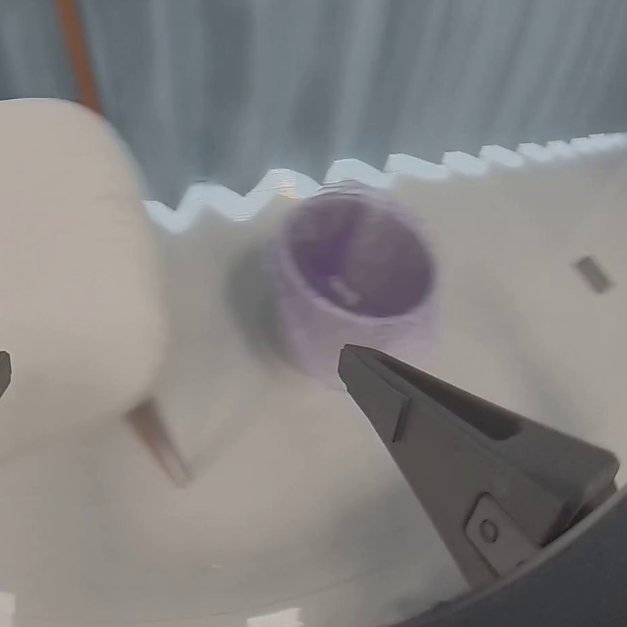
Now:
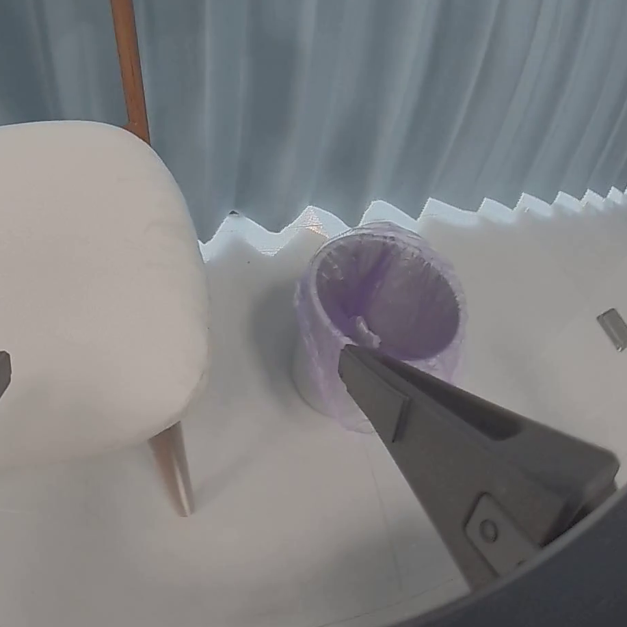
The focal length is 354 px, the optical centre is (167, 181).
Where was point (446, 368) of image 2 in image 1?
[425, 322]
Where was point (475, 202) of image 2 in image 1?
[441, 154]
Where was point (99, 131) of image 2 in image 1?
[48, 106]
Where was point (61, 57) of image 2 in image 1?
[8, 35]
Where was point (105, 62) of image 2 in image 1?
[55, 37]
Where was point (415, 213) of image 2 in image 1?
[382, 169]
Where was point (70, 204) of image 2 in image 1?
[18, 185]
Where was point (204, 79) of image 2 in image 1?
[158, 46]
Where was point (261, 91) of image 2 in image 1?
[218, 55]
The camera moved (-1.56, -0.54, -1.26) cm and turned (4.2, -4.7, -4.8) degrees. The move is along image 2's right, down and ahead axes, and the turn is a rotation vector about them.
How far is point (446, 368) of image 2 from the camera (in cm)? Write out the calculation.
Same point in image 1: (425, 322)
Lens distortion: too large to triangulate
Depth ≈ 33.1 cm
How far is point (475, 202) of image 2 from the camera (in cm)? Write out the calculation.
Same point in image 1: (441, 154)
Lens distortion: too large to triangulate
Depth ≈ 81.3 cm
